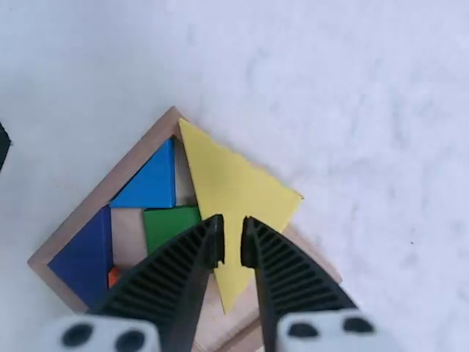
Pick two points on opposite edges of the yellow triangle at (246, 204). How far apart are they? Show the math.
Actual size ~ 5.1 cm
Opposite edges: (201, 216), (298, 192)
Size in pixels = sqrt((298 - 201)**2 + (216 - 192)**2) = 100 px
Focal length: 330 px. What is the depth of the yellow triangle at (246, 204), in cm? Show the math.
Depth = focal length * actual size / size in pixels = 330 * 5.1 / 100 = 16.8 cm
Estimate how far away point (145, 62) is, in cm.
17.5
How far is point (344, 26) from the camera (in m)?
0.158
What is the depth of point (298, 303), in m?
0.085
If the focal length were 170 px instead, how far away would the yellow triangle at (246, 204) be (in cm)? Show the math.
Depth = focal length * actual size / size in pixels = 170 * 5.1 / 100 = 8.7 cm
